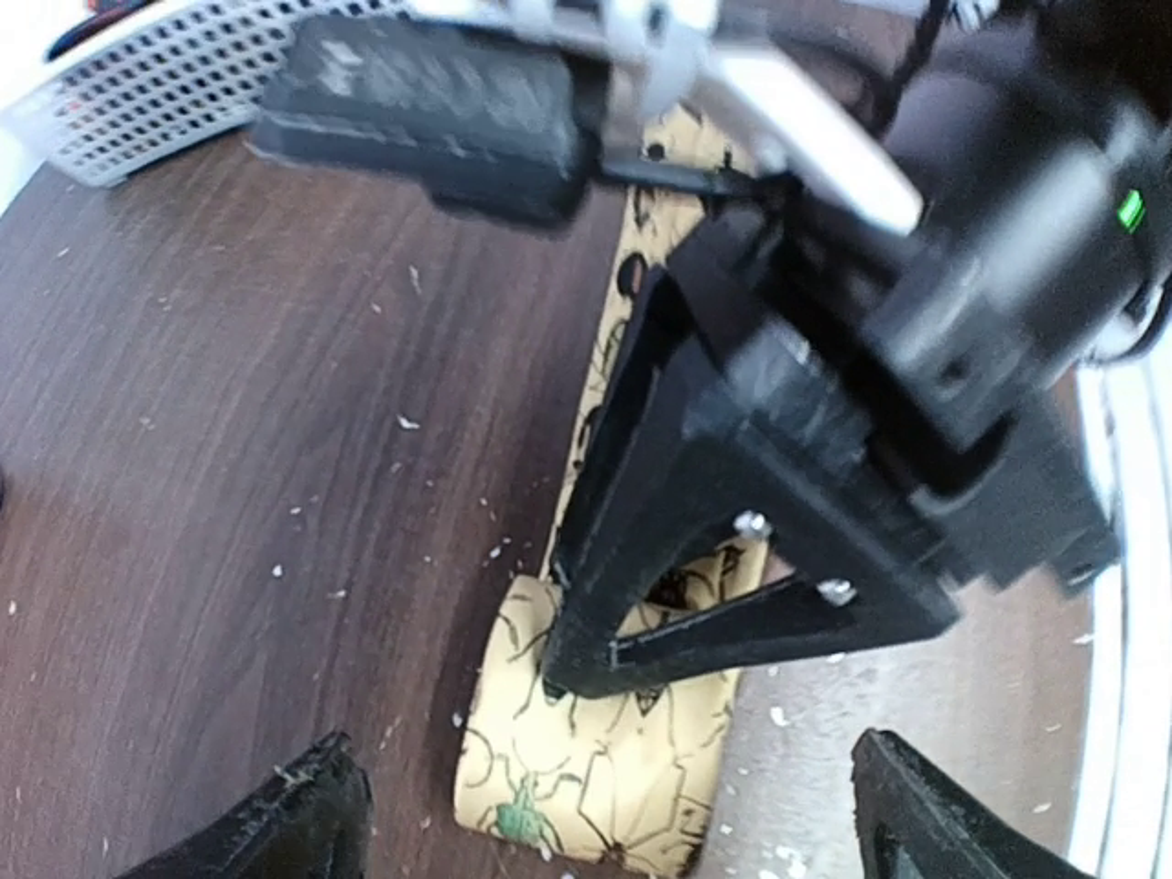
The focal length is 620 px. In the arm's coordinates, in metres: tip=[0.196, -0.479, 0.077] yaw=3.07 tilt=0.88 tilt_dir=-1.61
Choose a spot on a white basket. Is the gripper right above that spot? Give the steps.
White basket: pixel (173, 77)
Where the gripper would land: (617, 763)
Offset right in the picture ≈ -0.227 m
Offset up in the picture ≈ 0.285 m
Picture right, in the arm's axes = (cos(yaw), sin(yaw)) = (cos(3.07), sin(3.07)) = (-0.997, 0.072)
Picture up, in the arm's axes = (-sin(yaw), cos(yaw)) = (-0.072, -0.997)
Move = offset right × picture right + offset up × picture up = -0.227 × (-0.997, 0.072) + 0.285 × (-0.072, -0.997) = (0.206, -0.300) m
Target = tip + move = (0.196, -0.479) + (0.206, -0.300) = (0.402, -0.779) m
Distance to move = √(0.206² + (-0.300)²) = 0.364 m
Lined up (within 0.02 m)? 0.364 ≥ 0.02, so no
